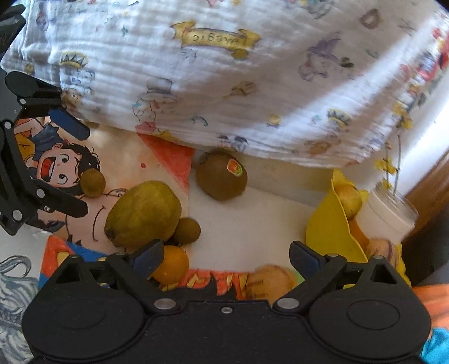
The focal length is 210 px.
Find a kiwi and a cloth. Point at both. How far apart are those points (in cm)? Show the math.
Kiwi: at (222, 177), depth ≈ 24.7 cm
Cloth: at (297, 81), depth ≈ 19.1 cm
Gap across the image ≈ 12.8 cm
Depth gap = 24.7 - 19.1 = 5.6 cm
Distance = √(gap across the image² + depth gap²) = √(12.8² + 5.6²) = 14.0 cm
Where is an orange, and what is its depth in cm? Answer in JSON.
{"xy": [173, 268], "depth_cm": 15.3}
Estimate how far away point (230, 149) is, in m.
0.242
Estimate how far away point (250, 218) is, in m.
0.279
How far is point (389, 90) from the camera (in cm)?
18.4
